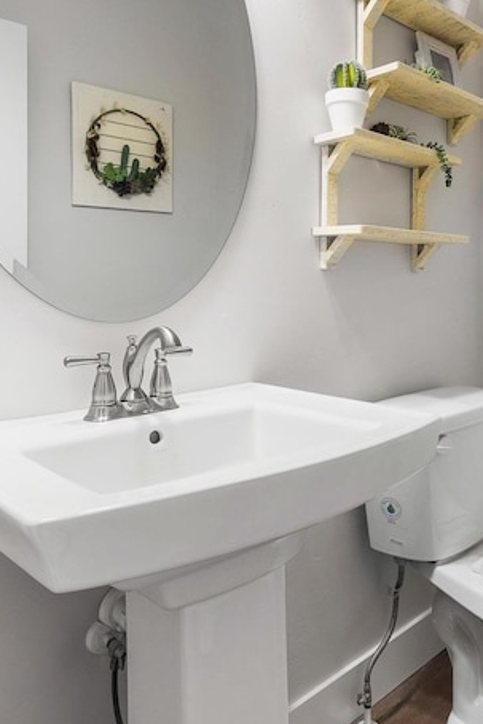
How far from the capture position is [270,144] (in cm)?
132

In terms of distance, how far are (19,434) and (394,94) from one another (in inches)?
45.4

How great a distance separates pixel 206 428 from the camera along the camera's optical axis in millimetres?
1097

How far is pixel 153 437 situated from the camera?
1036mm

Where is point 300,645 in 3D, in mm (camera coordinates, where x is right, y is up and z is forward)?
(142, -613, 1482)

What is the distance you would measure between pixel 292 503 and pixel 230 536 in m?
0.08

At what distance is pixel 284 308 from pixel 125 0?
0.66m

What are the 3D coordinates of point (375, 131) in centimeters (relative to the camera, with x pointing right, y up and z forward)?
(33, 57, 149)

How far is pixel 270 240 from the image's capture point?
1342 mm

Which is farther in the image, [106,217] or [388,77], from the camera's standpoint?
[388,77]

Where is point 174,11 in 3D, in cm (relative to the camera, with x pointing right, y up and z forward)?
(-12, 65, 116)

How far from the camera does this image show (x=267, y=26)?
4.23 ft

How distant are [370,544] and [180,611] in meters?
0.88

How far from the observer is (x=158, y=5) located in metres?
1.14

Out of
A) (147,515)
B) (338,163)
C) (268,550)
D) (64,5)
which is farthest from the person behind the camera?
(338,163)

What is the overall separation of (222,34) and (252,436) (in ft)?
2.54

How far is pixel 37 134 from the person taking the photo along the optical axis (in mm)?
1042

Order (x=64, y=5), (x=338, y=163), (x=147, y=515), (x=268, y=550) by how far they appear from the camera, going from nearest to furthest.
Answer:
(x=147, y=515) < (x=268, y=550) < (x=64, y=5) < (x=338, y=163)

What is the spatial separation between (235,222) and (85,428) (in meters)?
0.51

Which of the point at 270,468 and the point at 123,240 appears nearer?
the point at 270,468

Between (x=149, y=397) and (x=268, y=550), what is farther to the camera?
(x=149, y=397)

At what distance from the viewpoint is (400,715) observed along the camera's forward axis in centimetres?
162

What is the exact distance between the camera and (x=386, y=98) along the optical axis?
5.03 ft
